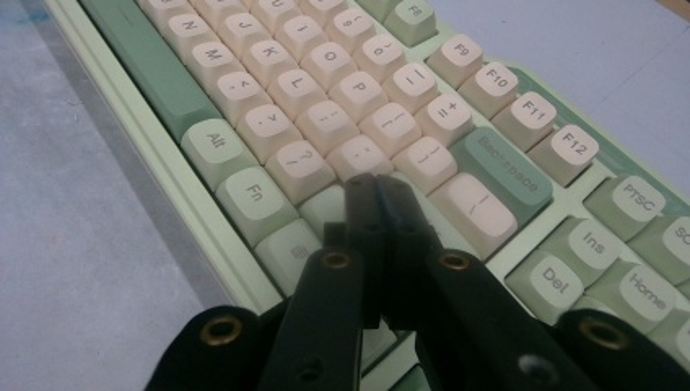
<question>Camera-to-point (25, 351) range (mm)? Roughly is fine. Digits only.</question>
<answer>103</answer>
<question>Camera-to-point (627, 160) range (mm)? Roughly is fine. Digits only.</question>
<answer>138</answer>
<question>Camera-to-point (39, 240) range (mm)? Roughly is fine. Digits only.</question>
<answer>118</answer>
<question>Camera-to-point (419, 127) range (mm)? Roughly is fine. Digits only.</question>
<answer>131</answer>
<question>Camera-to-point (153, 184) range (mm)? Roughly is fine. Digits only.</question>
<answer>135</answer>
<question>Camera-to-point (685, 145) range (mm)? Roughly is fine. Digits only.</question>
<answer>199</answer>
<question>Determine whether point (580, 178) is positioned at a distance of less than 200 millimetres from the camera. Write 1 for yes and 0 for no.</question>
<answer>1</answer>
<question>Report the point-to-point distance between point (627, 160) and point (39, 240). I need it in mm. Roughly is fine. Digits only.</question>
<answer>217</answer>
